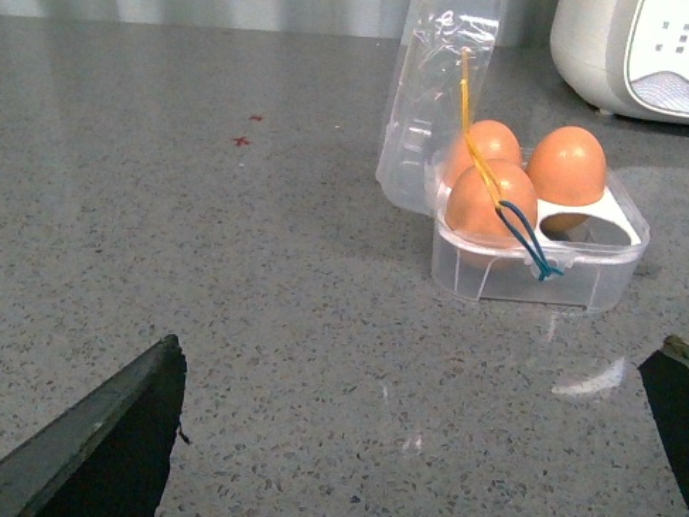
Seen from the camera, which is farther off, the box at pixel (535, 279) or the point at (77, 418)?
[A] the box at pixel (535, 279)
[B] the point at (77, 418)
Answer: A
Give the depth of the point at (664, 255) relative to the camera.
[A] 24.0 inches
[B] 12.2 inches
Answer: B
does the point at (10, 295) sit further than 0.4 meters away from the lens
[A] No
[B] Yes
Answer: A
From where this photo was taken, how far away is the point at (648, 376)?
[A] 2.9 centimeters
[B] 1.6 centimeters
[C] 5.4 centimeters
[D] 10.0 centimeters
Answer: D
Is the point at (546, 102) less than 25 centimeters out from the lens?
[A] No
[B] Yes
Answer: A
